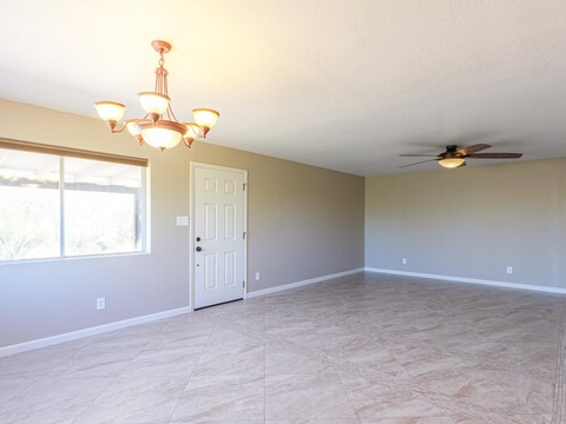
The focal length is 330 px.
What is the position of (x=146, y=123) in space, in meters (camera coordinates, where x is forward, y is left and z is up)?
(2.07, 0.85, 0.55)

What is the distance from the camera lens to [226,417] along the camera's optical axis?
2.17 metres

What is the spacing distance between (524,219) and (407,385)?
528 centimetres

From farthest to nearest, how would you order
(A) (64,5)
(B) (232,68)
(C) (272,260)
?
(C) (272,260) > (B) (232,68) > (A) (64,5)

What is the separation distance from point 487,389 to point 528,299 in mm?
3711

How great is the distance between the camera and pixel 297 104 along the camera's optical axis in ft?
11.1

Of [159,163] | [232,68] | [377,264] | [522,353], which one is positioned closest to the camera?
[232,68]

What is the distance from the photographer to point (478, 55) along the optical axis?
241 cm

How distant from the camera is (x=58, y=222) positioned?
357cm

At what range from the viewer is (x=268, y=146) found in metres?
5.22

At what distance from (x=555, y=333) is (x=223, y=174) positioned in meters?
4.69

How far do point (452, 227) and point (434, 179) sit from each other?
3.68 feet

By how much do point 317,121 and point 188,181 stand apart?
1.98 metres

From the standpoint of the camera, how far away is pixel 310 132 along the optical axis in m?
4.43

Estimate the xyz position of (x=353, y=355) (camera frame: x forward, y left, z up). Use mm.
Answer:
(3193, -683, -1403)

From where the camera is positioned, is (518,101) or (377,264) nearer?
(518,101)

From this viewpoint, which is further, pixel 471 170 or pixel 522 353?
pixel 471 170

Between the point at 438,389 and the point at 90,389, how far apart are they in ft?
8.94

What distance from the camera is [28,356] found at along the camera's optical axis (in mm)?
3113

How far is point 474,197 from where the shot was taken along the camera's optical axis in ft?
22.6

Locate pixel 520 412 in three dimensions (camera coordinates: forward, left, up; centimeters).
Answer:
(223, -162, -137)

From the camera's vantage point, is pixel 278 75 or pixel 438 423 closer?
pixel 438 423

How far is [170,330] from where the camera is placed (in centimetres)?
387
